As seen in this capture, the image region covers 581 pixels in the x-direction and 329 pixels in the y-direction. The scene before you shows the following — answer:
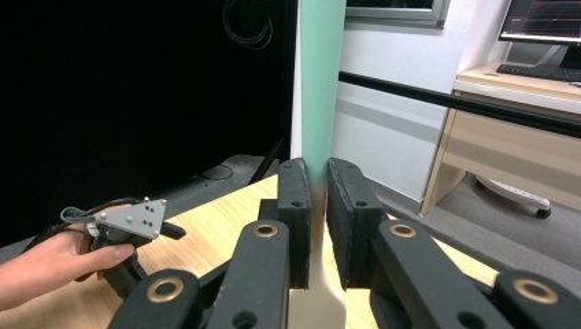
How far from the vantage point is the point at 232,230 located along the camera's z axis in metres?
0.552

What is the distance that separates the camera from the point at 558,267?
1.307 metres

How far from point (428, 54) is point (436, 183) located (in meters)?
0.655

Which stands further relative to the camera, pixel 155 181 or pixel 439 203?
pixel 439 203

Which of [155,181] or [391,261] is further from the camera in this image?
[155,181]

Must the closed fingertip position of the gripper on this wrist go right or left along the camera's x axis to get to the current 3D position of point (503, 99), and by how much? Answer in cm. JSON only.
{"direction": "right", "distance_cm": 83.5}

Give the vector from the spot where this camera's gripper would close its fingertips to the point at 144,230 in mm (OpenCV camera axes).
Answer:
(-173, 69, 222)

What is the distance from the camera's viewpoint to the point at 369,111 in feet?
5.436

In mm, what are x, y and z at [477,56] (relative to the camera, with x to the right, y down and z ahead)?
(864, -494, 1361)

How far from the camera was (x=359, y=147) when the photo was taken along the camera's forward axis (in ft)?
5.828

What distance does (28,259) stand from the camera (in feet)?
1.049

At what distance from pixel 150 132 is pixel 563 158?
1.754 metres

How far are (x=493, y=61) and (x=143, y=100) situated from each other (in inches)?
69.62

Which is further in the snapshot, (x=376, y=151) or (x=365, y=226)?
(x=376, y=151)

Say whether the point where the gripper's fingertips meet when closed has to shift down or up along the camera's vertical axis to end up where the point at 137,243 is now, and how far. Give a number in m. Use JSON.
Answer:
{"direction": "down", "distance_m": 0.090}

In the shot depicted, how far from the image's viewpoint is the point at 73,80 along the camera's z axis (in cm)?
114.5

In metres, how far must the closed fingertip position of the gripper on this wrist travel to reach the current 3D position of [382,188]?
1.724

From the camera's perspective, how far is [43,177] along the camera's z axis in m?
1.211

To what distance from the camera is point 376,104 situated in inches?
63.67

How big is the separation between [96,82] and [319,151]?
1402 millimetres

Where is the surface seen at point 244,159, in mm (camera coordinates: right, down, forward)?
(-318, -31, 2094)

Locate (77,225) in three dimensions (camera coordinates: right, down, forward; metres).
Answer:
(-0.249, 0.072, 0.346)

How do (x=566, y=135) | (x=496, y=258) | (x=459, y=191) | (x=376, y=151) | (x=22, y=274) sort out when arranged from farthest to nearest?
(x=459, y=191)
(x=376, y=151)
(x=496, y=258)
(x=566, y=135)
(x=22, y=274)

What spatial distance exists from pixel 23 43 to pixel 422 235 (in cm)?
139.9

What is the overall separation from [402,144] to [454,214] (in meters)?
0.498

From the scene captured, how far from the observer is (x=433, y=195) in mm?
1621

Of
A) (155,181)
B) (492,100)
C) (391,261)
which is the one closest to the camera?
(391,261)
